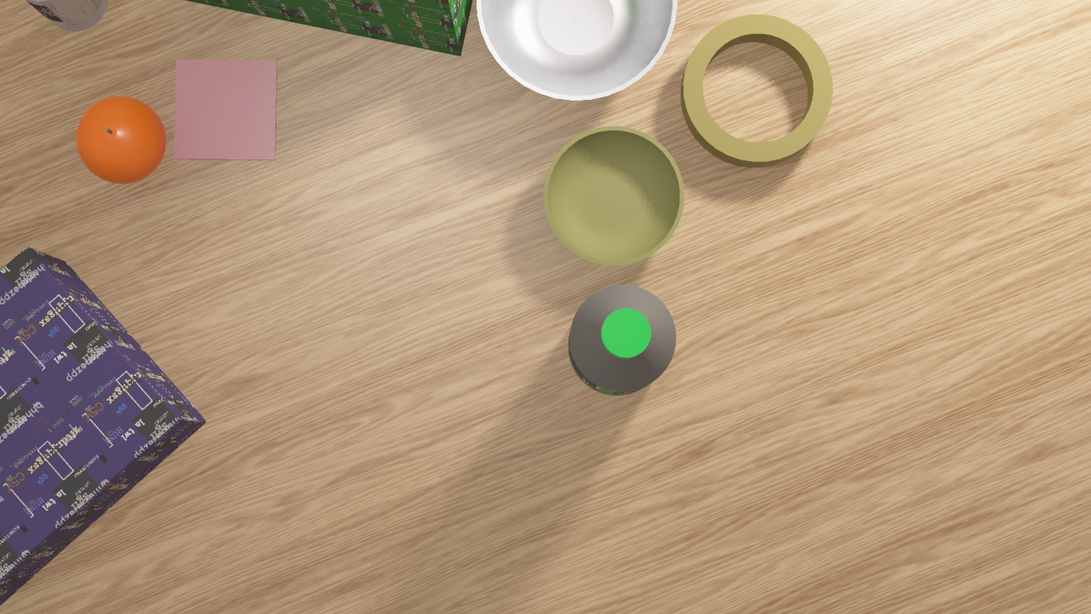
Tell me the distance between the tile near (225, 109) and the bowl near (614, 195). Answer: ~27.8 centimetres.
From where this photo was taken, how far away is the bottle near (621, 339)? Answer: ~98.0 centimetres.
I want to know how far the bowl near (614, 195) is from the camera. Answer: ~112.2 centimetres.
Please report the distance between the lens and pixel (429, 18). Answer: ~104.6 centimetres.
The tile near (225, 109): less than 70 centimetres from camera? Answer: Nope.
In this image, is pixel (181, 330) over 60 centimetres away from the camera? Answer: Yep.
